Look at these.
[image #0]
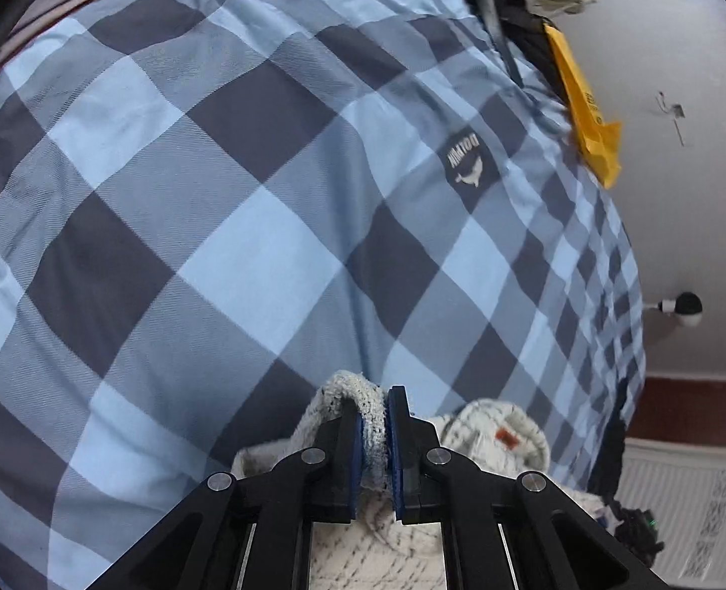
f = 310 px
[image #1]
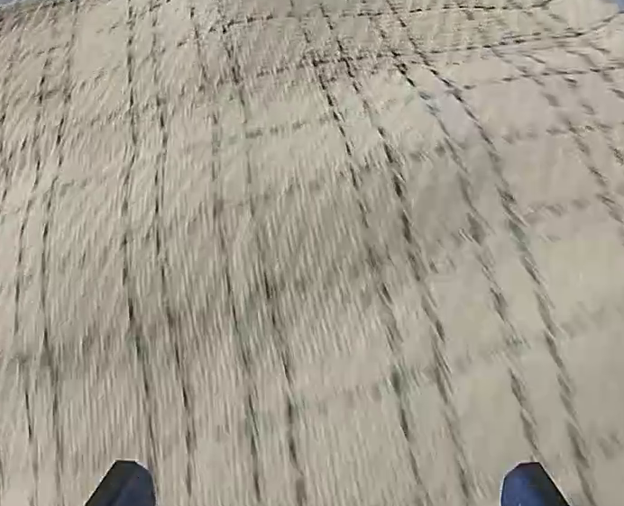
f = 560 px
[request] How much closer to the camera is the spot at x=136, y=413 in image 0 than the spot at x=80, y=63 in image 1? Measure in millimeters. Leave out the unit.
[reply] 109
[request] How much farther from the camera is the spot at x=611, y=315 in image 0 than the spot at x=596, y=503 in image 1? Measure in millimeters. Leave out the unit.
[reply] 397
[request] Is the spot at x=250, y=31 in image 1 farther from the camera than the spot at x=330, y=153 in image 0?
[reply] Yes.
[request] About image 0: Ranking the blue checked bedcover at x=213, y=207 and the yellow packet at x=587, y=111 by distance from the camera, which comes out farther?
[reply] yellow packet
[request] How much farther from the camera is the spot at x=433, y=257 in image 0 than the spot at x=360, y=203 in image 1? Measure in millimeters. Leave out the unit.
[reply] 56
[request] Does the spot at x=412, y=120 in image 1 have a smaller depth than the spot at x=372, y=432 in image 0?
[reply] No.
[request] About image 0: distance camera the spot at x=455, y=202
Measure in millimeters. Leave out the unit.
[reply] 254
